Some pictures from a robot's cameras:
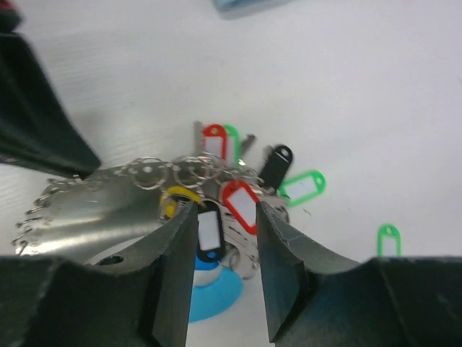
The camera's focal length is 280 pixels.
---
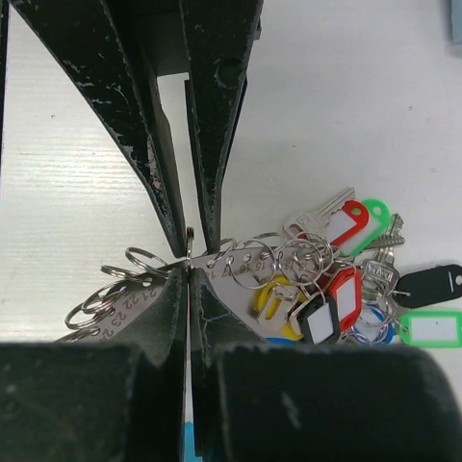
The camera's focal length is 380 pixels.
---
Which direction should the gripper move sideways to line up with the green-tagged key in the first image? right
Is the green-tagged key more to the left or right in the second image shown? right
